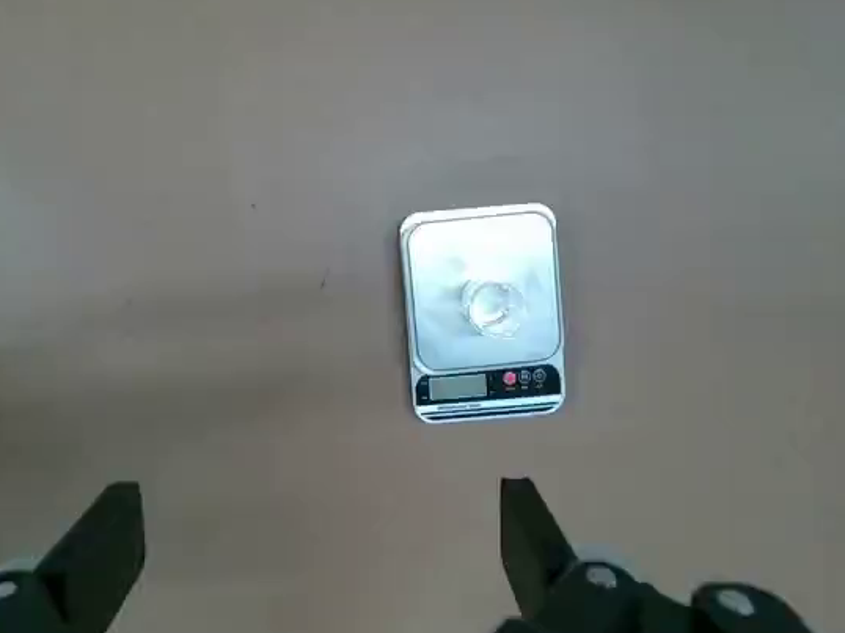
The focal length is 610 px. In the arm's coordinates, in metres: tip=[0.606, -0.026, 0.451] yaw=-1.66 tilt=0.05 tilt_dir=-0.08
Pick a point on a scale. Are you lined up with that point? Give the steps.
Scale: pixel (481, 281)
Going straight down, the gripper lands at: (353, 297)
Error right in the picture ≈ 0.119 m
Error up in the picture ≈ 0.017 m
Picture right, in the arm's axes = (cos(yaw), sin(yaw)) = (cos(-1.66), sin(-1.66)) = (-0.089, -0.996)
Picture up, in the arm's axes = (-sin(yaw), cos(yaw)) = (0.996, -0.089)
Move = error right * picture right + error up * picture up = 0.119 * (-0.089, -0.996) + 0.017 * (0.996, -0.089) = (0.006, -0.120) m
New position = tip + move = (0.606, -0.026) + (0.006, -0.120) = (0.612, -0.146) m
Length of the move = sqrt(0.006^2 + (-0.120)^2) = 0.120 m
Lined up (within 0.02 m)? 0.120 >= 0.02, so no
